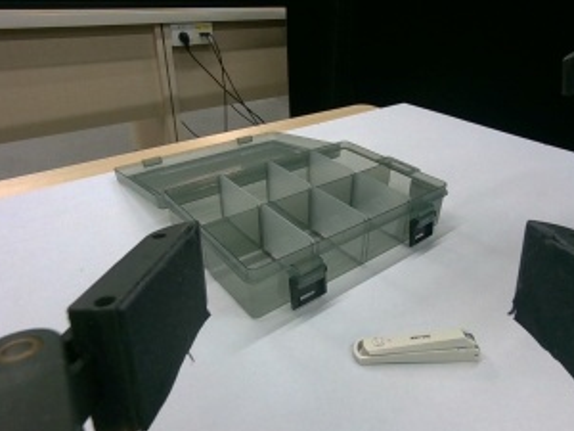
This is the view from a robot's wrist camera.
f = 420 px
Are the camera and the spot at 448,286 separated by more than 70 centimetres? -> no
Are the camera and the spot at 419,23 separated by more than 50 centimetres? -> yes
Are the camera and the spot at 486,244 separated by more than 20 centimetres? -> yes
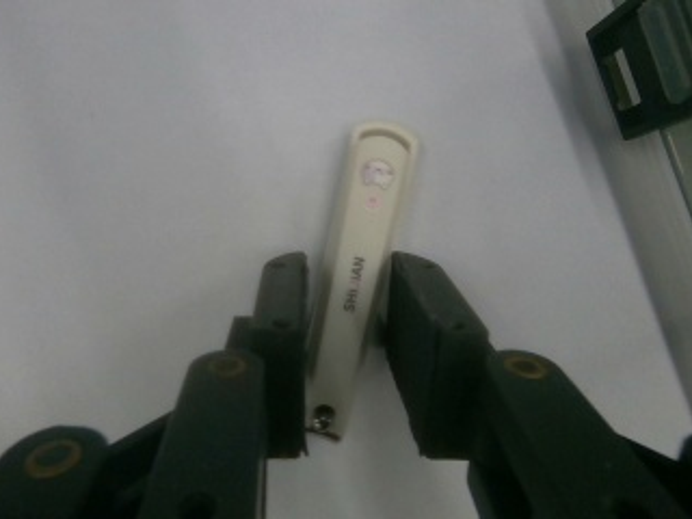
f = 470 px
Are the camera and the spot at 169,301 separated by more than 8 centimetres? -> yes
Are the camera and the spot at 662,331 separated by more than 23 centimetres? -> no
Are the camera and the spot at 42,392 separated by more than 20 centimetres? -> no
